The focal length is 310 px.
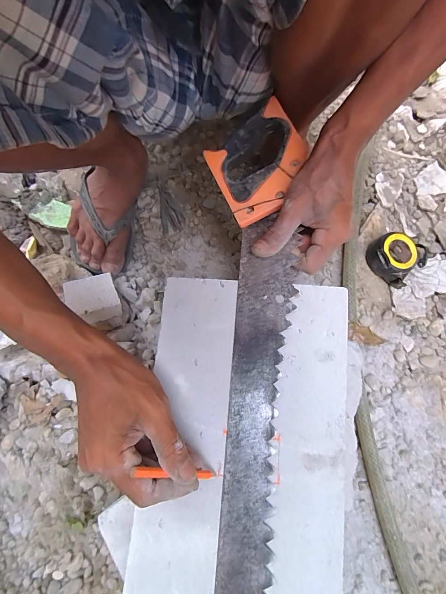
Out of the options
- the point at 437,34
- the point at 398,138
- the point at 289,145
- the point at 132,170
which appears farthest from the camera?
the point at 398,138

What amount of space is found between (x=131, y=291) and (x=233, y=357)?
10.36 inches

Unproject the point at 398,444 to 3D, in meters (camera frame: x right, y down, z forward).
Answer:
(0.245, 0.207, 0.430)

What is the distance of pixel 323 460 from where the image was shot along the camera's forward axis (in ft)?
0.984

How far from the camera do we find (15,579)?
389 millimetres

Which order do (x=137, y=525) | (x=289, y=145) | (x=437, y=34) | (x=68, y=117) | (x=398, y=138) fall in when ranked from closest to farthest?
1. (x=68, y=117)
2. (x=437, y=34)
3. (x=137, y=525)
4. (x=289, y=145)
5. (x=398, y=138)

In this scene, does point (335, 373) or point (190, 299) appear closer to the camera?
point (335, 373)

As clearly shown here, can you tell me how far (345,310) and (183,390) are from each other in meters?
0.191

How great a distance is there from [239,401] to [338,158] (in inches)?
10.49

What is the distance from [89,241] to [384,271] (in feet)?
1.556

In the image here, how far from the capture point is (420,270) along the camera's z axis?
1.692ft

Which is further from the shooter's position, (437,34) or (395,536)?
(395,536)

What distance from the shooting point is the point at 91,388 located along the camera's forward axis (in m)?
0.262

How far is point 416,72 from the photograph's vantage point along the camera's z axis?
0.923 feet

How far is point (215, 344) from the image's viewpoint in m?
0.340

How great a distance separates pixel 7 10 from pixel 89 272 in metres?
0.409

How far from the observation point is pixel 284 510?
29.2 cm

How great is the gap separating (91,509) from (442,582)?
0.455 m

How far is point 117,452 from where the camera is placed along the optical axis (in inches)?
9.46

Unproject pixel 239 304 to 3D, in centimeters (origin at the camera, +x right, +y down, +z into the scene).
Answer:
(1.8, 0.9, 34.5)

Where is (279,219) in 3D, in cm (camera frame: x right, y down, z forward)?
(6.0, -8.1, 33.2)

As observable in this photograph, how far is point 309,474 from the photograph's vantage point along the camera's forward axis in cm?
29.9
